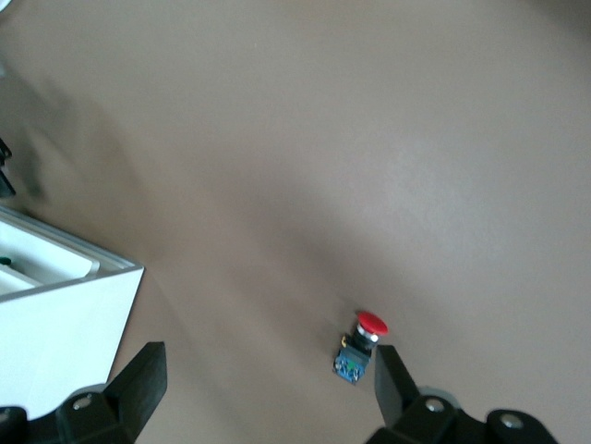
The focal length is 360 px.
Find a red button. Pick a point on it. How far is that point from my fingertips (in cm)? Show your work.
Where the fingertips would meet: at (274, 353), depth ~ 16.4 cm
Red button: at (372, 324), depth ~ 41.1 cm
Forward = object depth - fingertip depth = 41.1 - 16.4 = 24.7 cm
Right of the fingertips ~ 9.7 cm
Down from the fingertips ~ 5.6 cm
Total distance = sqrt(forward**2 + right**2 + down**2) = sqrt(24.7**2 + 9.7**2 + 5.6**2) = 27.1 cm
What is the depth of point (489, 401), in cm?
41.2
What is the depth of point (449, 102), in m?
0.410
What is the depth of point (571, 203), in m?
0.386
